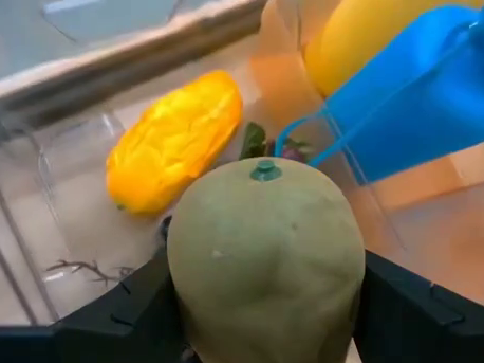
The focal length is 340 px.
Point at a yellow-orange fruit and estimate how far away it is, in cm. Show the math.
Location: (174, 138)
Endpoints: (114, 202), (234, 81)
Size in pixels = sqrt((234 - 114)^2 + (202 - 81)^2) = 170 px
Actual size ≈ 10.7 cm
Distance = focal length * actual size / size in pixels = 340 * 10.7 / 170 = 21.4 cm
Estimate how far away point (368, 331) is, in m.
0.09
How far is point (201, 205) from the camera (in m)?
0.07
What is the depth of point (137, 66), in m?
0.24
